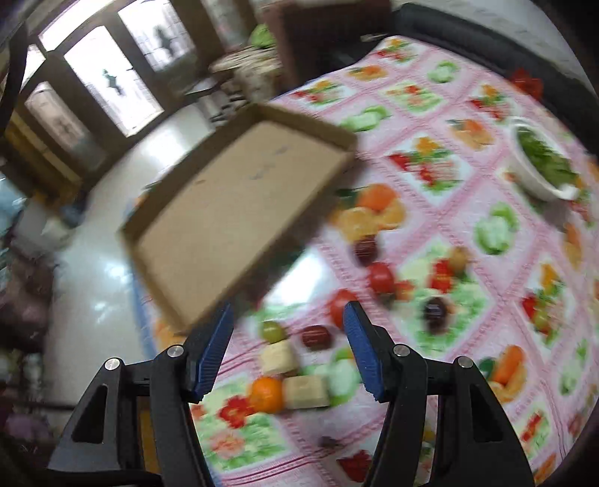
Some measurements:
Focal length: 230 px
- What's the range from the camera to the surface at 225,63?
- 1.715 metres
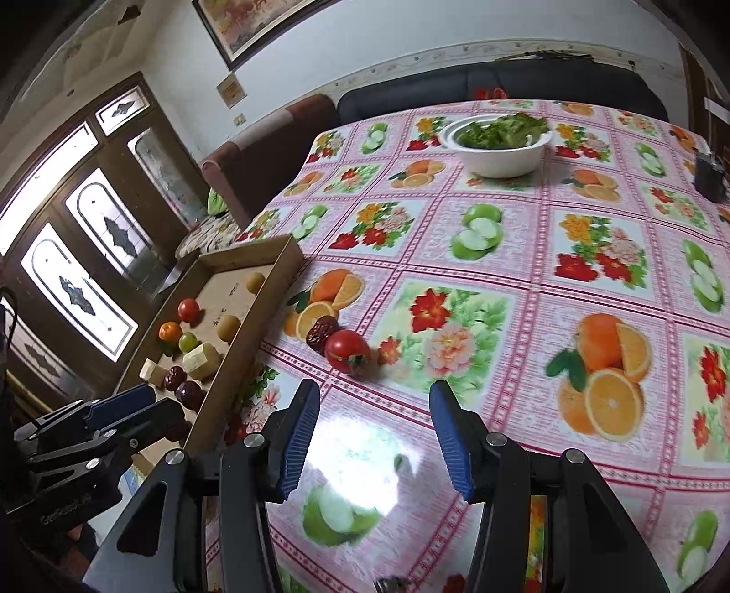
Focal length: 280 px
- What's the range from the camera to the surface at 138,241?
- 2.151 metres
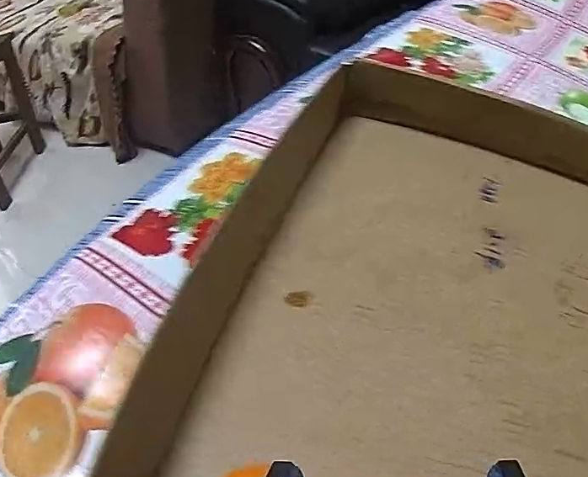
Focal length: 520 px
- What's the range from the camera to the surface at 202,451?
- 0.177 metres
